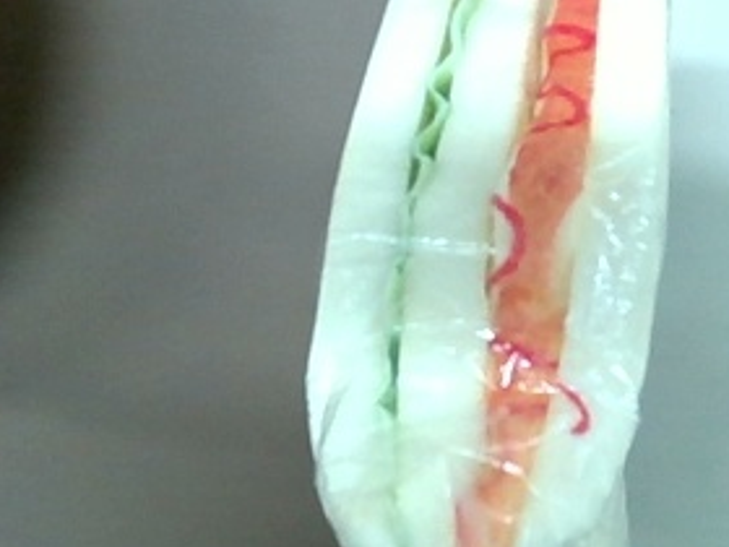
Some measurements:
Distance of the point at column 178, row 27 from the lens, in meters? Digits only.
0.332
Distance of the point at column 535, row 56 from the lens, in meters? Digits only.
0.161
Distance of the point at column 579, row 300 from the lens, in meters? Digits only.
0.138
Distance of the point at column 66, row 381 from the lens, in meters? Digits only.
0.380
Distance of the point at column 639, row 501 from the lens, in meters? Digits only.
0.335
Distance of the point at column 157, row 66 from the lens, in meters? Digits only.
0.338
